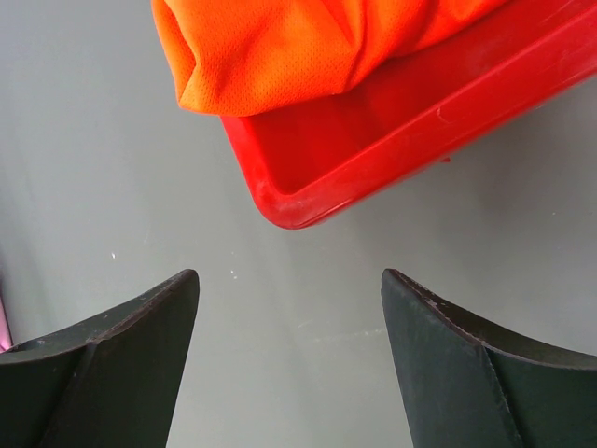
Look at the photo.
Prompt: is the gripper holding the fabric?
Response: no, it's not holding it

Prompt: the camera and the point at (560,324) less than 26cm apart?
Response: Yes

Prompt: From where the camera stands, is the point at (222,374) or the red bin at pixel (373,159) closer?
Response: The red bin at pixel (373,159)

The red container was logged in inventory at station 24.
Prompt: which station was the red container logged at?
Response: station 24

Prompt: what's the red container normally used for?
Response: It's used for holding or storing loose items.

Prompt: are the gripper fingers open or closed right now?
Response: open

